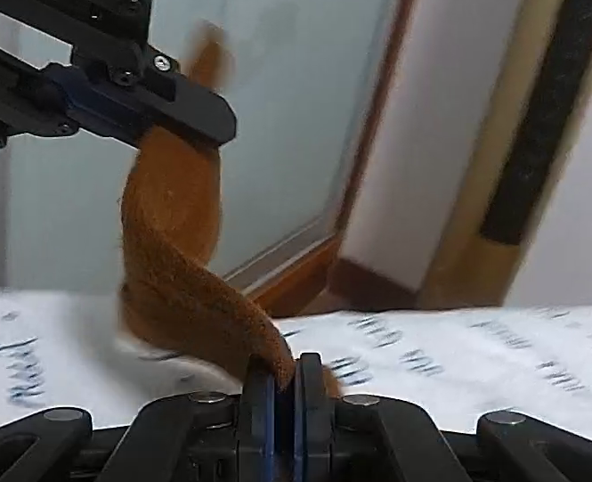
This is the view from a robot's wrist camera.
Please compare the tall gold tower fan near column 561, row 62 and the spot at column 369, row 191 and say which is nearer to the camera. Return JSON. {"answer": "tall gold tower fan near column 561, row 62"}
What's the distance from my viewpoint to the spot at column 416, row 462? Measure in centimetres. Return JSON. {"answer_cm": 8.0}
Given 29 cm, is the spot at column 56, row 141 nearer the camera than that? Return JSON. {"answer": false}
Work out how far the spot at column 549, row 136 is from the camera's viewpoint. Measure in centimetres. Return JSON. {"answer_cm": 82.6}
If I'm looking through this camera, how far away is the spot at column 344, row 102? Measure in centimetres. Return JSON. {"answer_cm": 105.8}
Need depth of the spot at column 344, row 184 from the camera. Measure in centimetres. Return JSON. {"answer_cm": 120.9}
